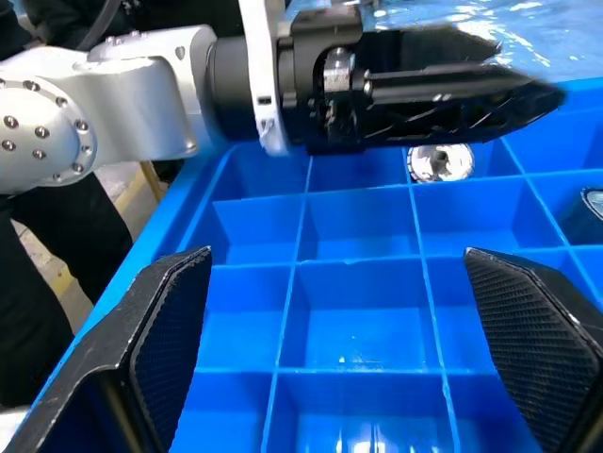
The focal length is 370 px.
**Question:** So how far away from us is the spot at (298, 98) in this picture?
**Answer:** About 14 centimeters

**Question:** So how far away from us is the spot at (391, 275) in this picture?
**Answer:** About 16 centimeters

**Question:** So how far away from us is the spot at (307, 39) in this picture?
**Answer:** About 13 centimeters

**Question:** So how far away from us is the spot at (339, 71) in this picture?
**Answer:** About 13 centimeters

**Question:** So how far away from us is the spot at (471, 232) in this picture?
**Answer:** About 19 centimeters

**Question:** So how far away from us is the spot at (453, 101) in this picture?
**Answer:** About 12 centimeters

